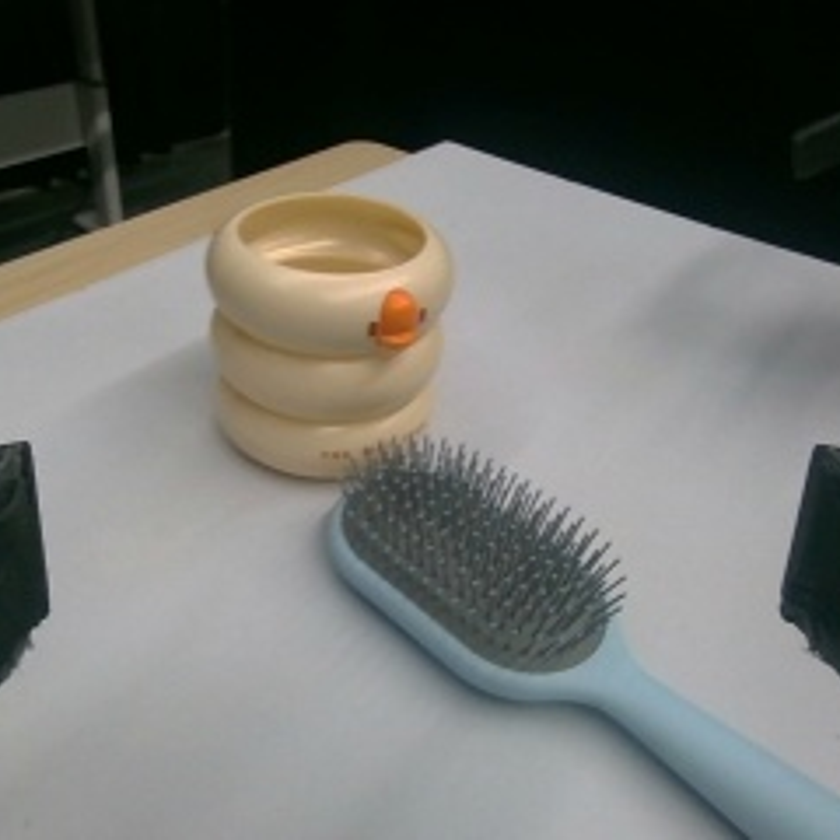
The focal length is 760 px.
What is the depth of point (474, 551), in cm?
27.5
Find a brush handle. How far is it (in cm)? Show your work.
Position in the image: (771, 799)
Endpoints: (703, 795), (745, 738)
Apparent size = sqrt((745 - 703)**2 + (795 - 738)**2) = 71 px
Real size ~ 2.2 cm
Depth = focal length * real size / apparent size = 760 * 2.2 / 71 = 23.5 cm
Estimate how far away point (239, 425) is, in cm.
33.0
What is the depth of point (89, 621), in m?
0.27
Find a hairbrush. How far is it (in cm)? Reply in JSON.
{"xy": [456, 547], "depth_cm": 27.5}
